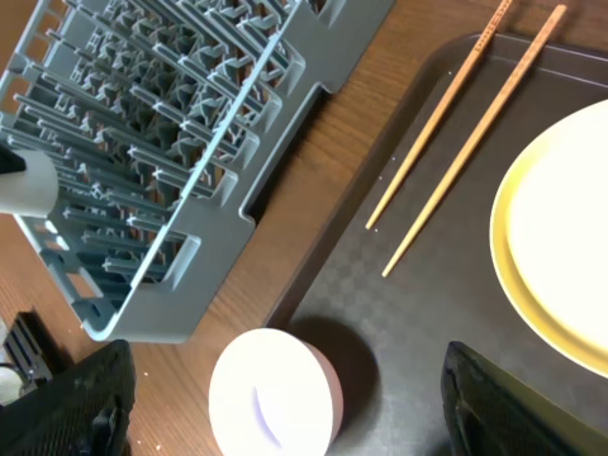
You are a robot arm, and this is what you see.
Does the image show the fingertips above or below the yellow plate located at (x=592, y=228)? below
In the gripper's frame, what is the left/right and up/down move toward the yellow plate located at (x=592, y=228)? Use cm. right 20.8 cm; down 4.4 cm
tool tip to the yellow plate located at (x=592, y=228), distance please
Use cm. 27.8 cm
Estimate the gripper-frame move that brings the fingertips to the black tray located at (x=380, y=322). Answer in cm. right 8.0 cm; down 14.3 cm; forward 20.6 cm
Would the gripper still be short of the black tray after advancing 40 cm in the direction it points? no
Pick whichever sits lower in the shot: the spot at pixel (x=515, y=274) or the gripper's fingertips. the gripper's fingertips
